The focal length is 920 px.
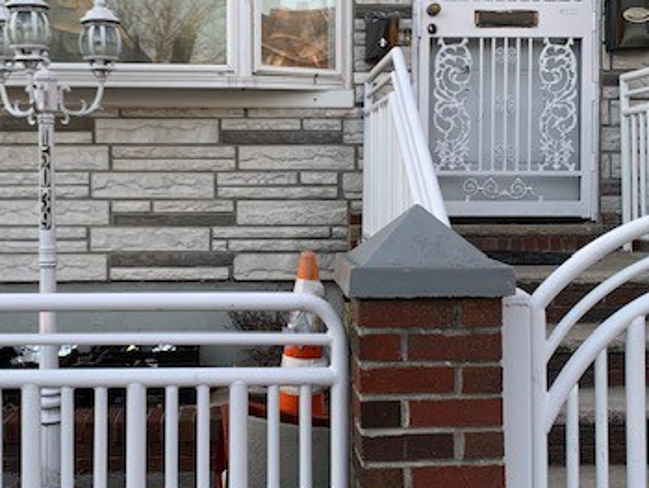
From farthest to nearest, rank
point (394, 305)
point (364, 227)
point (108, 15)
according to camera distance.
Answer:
1. point (364, 227)
2. point (108, 15)
3. point (394, 305)

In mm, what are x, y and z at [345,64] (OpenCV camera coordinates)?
(102, -865, 4367)

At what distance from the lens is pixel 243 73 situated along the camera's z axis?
13.5 ft

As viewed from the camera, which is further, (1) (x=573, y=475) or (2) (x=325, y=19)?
(2) (x=325, y=19)

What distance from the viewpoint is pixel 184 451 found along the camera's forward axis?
3356 mm

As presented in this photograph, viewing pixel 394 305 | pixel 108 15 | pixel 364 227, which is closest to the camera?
pixel 394 305

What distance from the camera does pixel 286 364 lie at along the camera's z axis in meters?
2.70

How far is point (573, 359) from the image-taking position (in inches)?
85.1

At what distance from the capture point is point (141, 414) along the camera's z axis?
2.24m

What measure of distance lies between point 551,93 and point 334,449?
2.78 metres

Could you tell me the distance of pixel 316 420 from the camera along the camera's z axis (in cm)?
275

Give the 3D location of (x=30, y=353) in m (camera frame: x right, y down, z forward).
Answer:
(-1.25, 0.46, 3.91)

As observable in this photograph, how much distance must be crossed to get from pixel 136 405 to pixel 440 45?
2.80 metres

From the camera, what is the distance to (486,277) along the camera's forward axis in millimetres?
2058

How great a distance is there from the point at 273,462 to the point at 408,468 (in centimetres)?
37

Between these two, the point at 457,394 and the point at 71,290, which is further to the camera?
the point at 71,290

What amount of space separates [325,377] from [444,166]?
2.40 meters

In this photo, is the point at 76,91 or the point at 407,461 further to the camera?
the point at 76,91

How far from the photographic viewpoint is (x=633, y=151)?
4.37 metres

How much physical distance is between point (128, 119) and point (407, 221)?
2.42 m

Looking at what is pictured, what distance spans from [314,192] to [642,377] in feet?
7.87

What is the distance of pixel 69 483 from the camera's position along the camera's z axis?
2266 millimetres

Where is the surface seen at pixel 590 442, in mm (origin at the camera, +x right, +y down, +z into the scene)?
(842, 626, 2989)
